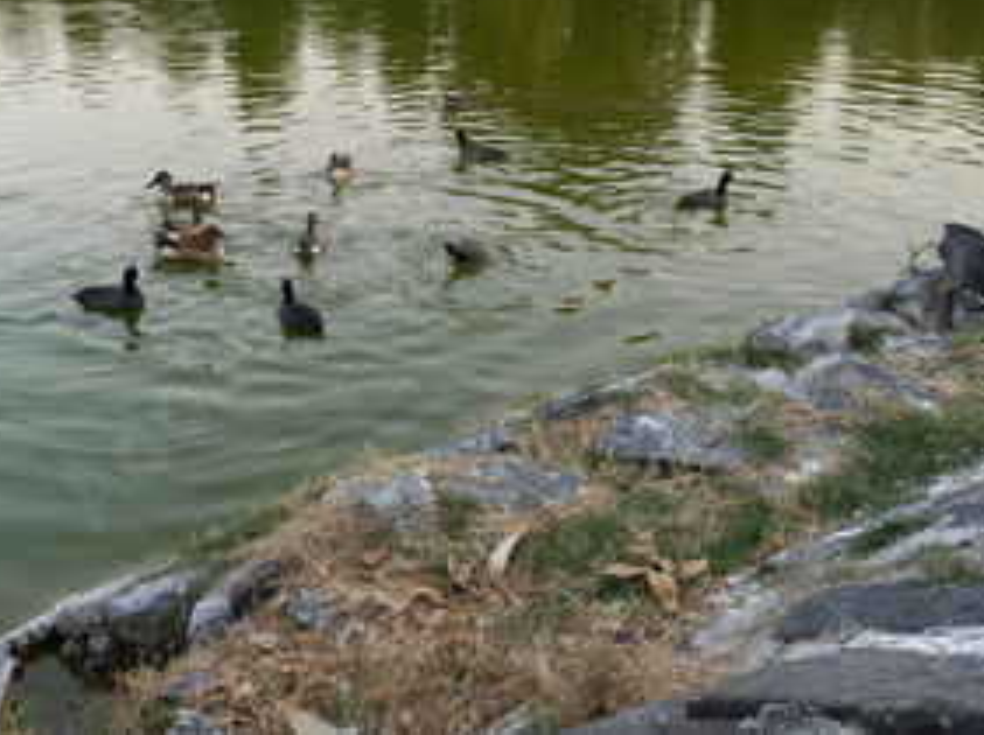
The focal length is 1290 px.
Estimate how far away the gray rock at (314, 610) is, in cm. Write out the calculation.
Endpoints: (286, 607), (350, 618)
Physical size ~ 28.8 cm
Size in the image = sqrt((350 - 286)**2 + (618 - 607)**2) = 65 px
Depth = focal length * physical size / size in the image = 1290 * 28.8 / 65 = 571.6 cm
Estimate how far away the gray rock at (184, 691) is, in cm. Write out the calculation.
Endpoints: (168, 705), (206, 672)
Physical size ~ 21.3 cm
Size in the image = sqrt((206 - 168)**2 + (705 - 672)**2) = 50 px
Depth = focal length * physical size / size in the image = 1290 * 21.3 / 50 = 549.5 cm
